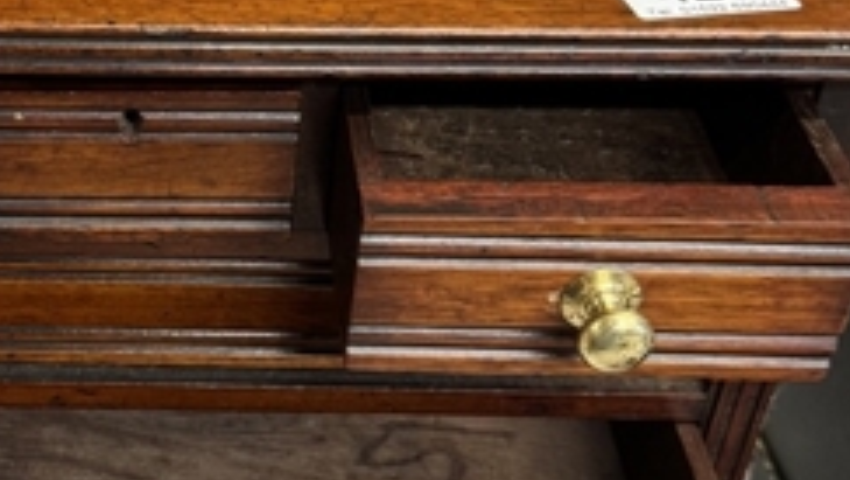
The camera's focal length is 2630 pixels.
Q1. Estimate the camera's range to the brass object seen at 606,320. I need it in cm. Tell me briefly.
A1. Close to 64.0 centimeters.

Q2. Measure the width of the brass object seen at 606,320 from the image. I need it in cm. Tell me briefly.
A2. About 1.7 centimeters, judging by the image.

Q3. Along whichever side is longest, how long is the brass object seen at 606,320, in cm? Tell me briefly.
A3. 2.6 centimeters end to end.

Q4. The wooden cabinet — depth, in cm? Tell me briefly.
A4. About 69.9 centimeters.

